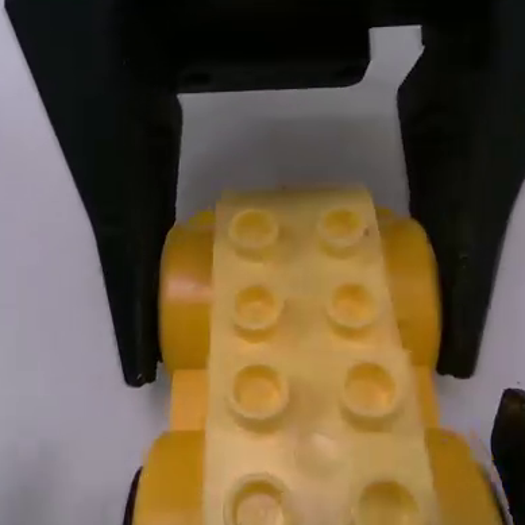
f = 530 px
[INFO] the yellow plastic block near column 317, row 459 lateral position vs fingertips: right by 1.1 cm
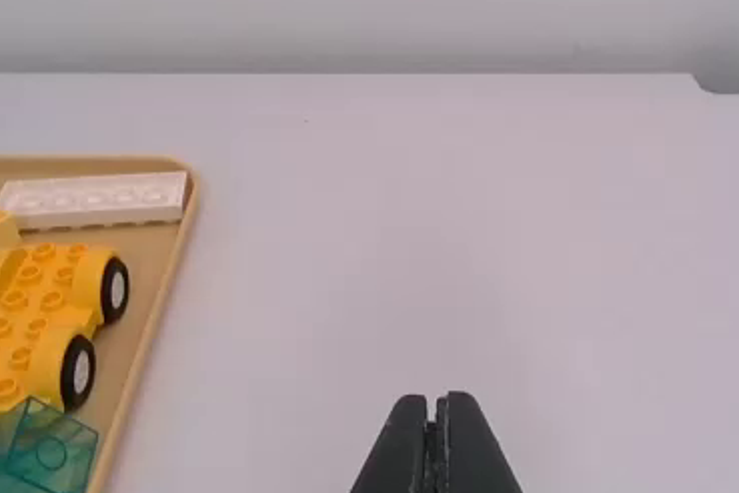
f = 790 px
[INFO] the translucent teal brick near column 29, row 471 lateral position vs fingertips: left by 14.0 cm
